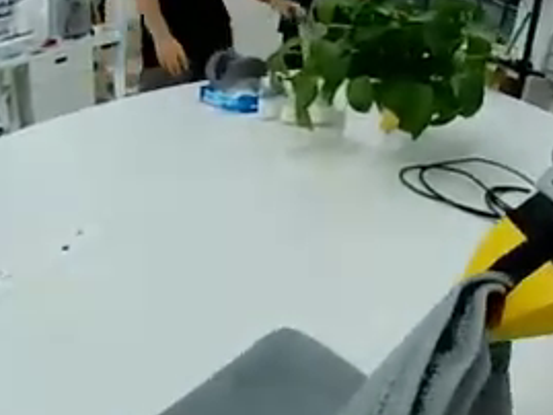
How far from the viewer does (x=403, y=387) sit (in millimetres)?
120

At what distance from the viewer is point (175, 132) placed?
0.800 m

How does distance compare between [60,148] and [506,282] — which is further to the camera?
[60,148]

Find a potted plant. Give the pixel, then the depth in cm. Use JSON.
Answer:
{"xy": [385, 48], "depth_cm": 62.7}

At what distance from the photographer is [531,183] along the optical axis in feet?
2.319

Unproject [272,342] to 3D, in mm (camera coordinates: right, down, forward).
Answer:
(-5, 107, 340)

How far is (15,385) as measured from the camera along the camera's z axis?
286mm

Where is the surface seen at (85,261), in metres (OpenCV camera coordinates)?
(-0.205, 0.046, 0.432)

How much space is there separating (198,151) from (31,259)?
34.1 cm

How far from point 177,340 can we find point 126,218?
22.4 cm

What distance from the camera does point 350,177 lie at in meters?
0.638

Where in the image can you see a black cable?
[467, 181]

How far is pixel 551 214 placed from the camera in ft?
0.572

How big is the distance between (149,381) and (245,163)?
41.7 centimetres

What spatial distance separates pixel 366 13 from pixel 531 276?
0.596m

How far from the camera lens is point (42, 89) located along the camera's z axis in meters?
2.268

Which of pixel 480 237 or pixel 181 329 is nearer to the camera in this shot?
pixel 181 329

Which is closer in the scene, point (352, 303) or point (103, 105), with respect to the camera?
point (352, 303)

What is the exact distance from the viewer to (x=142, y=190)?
0.580m
